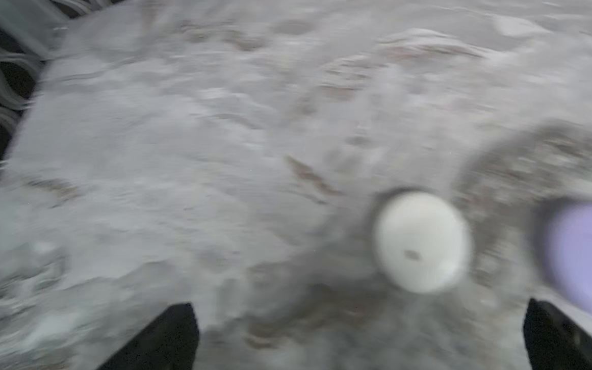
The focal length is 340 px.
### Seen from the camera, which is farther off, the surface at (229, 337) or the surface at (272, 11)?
surface at (272, 11)

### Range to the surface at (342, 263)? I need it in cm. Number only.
20.8

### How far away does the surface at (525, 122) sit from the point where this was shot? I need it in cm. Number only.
19.0

